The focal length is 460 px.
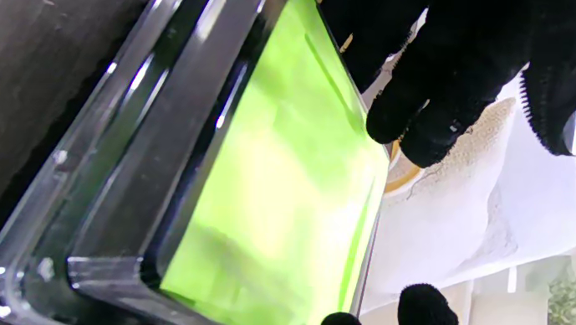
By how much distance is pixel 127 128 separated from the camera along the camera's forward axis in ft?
0.438

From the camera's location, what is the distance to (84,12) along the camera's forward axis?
0.180m

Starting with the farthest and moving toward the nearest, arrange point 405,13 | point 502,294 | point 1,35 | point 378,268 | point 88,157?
point 378,268 > point 502,294 > point 405,13 > point 1,35 > point 88,157

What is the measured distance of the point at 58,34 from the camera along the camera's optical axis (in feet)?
0.558

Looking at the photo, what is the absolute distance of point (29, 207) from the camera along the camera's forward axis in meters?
0.134

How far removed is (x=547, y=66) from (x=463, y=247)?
307 mm

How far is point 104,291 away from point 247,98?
7.3cm

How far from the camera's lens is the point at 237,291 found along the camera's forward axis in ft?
0.495

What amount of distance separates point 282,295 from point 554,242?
289 millimetres

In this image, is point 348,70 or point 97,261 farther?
point 348,70

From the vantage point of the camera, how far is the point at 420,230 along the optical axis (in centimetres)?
42.4

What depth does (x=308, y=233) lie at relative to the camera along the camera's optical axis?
182 millimetres

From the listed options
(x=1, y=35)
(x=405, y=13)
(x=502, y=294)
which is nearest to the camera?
(x=1, y=35)

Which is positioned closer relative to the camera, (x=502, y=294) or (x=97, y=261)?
(x=97, y=261)

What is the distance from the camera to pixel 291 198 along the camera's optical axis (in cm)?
17.4

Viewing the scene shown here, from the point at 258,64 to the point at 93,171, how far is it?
2.54 inches

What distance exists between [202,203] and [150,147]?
0.021 meters

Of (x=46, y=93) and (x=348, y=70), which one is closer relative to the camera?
(x=46, y=93)

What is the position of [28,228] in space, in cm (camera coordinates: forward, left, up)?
(13.1, 6.8, -1.8)

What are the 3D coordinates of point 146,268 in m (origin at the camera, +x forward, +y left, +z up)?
(0.131, 0.038, -0.030)

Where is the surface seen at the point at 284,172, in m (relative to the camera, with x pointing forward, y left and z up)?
(0.170, 0.000, -0.004)

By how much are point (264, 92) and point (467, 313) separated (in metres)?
0.307

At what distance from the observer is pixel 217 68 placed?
0.156m
